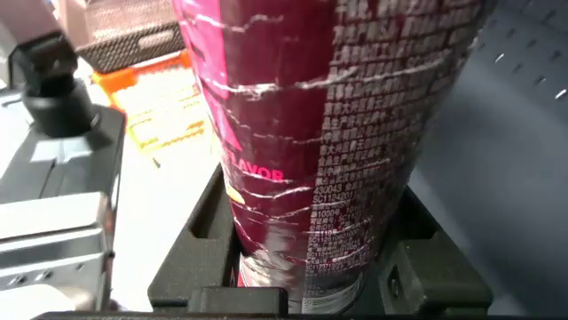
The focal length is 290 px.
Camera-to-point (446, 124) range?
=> About 0.276 m.
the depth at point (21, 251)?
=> About 0.337 m.
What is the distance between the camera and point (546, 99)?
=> About 0.265 m.
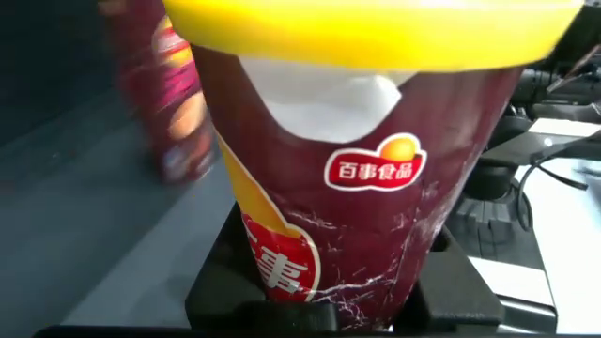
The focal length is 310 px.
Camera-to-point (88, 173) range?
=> About 0.332 m.
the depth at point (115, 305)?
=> About 0.240 m.
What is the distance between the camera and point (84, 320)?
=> About 0.229 m.
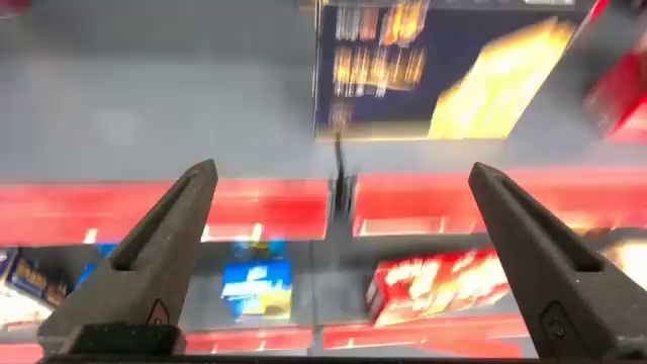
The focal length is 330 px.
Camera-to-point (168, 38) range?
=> About 0.321 m.
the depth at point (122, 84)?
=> About 0.286 m.
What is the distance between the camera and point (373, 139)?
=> About 0.253 m.
